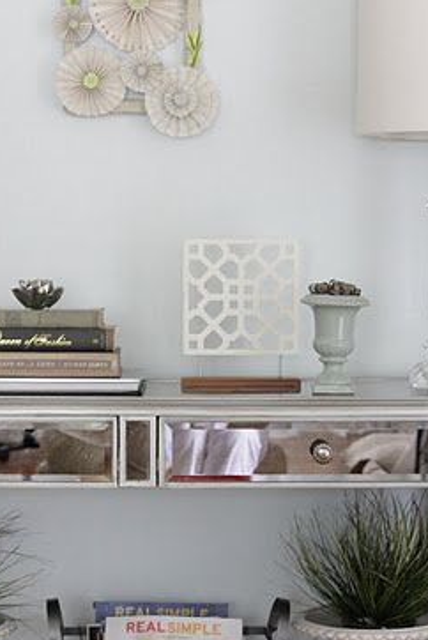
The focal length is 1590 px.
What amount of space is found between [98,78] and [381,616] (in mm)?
1126

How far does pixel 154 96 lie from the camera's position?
3.02 m

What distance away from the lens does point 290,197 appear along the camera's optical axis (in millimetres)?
3067

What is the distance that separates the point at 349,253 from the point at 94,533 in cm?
74

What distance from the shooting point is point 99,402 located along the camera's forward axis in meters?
2.63

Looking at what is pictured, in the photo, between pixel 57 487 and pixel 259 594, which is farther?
pixel 259 594

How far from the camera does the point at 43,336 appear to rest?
275cm

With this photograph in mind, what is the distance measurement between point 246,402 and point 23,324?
0.43 meters

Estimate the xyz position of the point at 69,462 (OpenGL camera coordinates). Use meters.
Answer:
(-0.24, -0.24, -2.64)

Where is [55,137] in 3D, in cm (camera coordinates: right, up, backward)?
(-30, 35, -305)

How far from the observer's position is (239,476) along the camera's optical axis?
8.68 feet

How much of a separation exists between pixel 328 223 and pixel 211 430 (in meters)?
0.61

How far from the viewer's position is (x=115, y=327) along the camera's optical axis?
282 cm

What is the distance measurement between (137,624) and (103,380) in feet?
1.58

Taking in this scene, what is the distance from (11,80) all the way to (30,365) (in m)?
0.63

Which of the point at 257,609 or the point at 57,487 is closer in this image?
the point at 57,487

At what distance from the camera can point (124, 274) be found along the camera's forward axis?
3.06m

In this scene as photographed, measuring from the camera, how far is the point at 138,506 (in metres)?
3.09

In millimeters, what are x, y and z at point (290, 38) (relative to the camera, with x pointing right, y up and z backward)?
(147, 538, -3053)

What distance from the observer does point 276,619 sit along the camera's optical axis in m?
2.86
